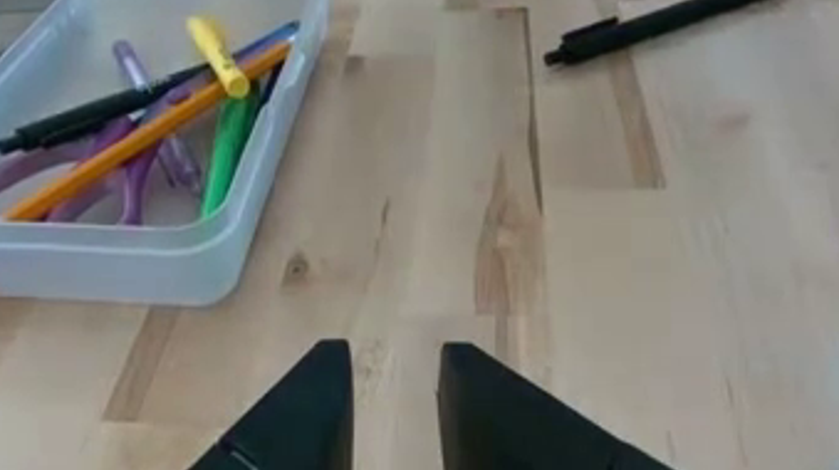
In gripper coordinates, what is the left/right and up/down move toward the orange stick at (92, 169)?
Shift 94 millimetres to the left and 22 millimetres down.

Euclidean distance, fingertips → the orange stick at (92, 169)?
My estimate: 210 millimetres.

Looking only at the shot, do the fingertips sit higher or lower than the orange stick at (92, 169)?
The fingertips are lower in the shot.

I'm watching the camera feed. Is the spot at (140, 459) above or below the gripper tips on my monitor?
In the camera image, the spot at (140, 459) is below the gripper tips.

